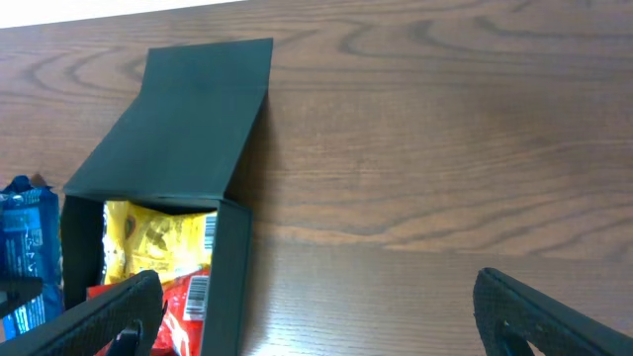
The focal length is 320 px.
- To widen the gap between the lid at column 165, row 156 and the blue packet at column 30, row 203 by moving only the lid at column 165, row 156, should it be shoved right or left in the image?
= right
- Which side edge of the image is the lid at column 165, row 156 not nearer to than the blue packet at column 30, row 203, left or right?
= left
